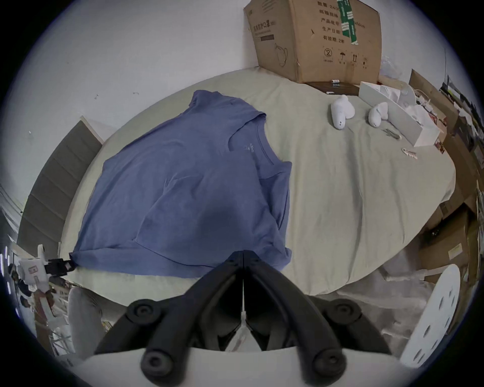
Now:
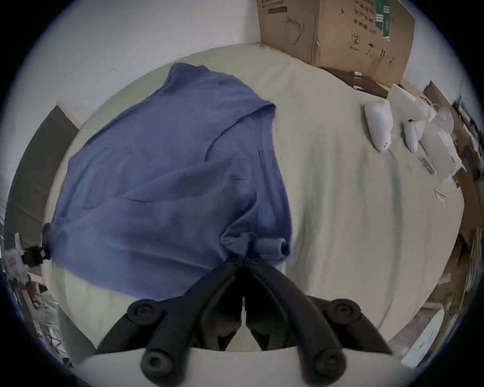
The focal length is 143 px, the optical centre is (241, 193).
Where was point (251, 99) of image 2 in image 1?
[252, 111]
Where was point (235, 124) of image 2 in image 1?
[242, 127]
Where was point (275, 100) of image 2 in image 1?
[266, 110]
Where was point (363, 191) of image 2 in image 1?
[321, 148]
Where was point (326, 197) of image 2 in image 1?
[295, 152]
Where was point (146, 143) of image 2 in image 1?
[187, 140]
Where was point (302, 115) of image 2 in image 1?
[283, 117]
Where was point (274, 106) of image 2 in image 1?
[265, 114]
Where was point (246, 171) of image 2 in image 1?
[251, 146]
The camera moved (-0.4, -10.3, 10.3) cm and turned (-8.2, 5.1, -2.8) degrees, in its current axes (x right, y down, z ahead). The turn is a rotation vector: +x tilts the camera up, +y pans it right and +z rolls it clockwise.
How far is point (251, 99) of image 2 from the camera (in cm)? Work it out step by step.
In image 1: (252, 111)
Lens distortion: too large to triangulate
Depth by eye ≈ 18.5 cm
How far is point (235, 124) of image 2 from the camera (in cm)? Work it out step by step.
In image 1: (242, 127)
Lens distortion: too large to triangulate
Depth by eye ≈ 17.0 cm
